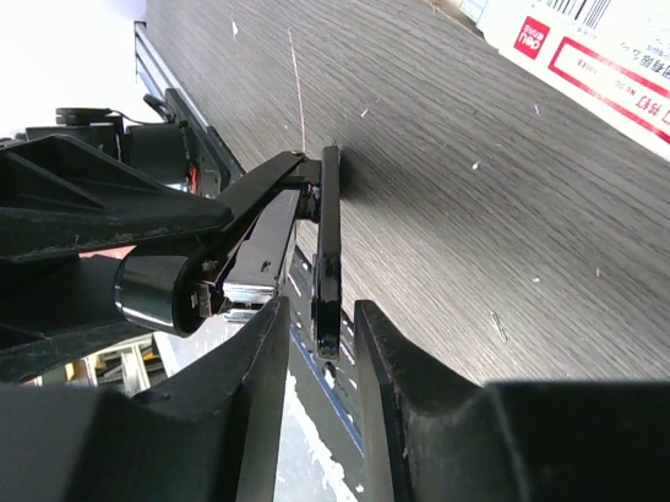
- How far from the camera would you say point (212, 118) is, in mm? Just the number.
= 454
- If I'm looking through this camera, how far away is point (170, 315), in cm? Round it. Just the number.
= 14
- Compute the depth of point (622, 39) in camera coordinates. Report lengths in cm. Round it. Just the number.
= 12
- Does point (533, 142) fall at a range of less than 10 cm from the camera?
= nope
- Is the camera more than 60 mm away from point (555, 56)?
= yep
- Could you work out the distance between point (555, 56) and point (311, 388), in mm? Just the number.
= 270
